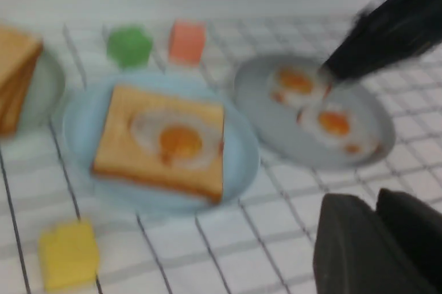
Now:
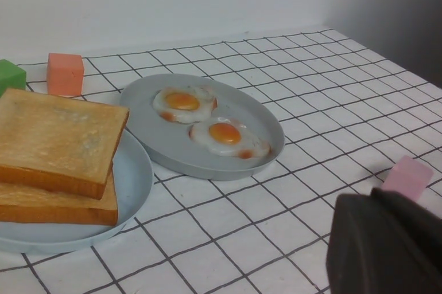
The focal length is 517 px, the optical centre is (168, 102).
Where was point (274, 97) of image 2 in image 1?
[391, 89]
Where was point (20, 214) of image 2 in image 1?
[137, 179]
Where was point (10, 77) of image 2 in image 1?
[138, 47]
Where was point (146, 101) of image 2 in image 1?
[260, 78]
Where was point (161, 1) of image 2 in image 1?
out of view
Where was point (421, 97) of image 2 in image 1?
out of view
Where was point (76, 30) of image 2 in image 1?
out of view
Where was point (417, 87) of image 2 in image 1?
out of view
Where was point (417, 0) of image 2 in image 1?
out of view
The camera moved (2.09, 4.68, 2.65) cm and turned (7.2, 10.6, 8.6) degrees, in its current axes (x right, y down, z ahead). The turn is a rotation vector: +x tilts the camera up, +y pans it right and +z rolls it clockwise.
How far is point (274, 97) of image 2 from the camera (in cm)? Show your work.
In image 1: (391, 89)
Lens distortion: small
Without the rotation = (391, 89) rotated by (-7.2, -10.6, -8.6) degrees = (286, 128)
Disparity in y = 128 - 97 = 31 px
Pixels from centre = 128 - 102 = 26 px
Depth = (focal length × move down - pixels from centre × move ahead) / disparity = (517 × 4.68 - 26 × 2.65) / 31 = (2419.56 - 68.9) / 31 = 2350.66 / 31 = 75.8 cm
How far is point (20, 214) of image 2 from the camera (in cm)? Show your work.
In image 1: (137, 179)
Lens distortion: small
Without the rotation = (137, 179) rotated by (-7.2, -10.6, -8.6) degrees = (55, 262)
Disparity in y = 262 - 214 = 48 px
Pixels from centre = 262 - 102 = 160 px
Depth = (focal length × move down - pixels from centre × move ahead) / disparity = (517 × 4.68 - 160 × 2.65) / 48 = (2419.56 - 424) / 48 = 1995.56 / 48 = 41.6 cm
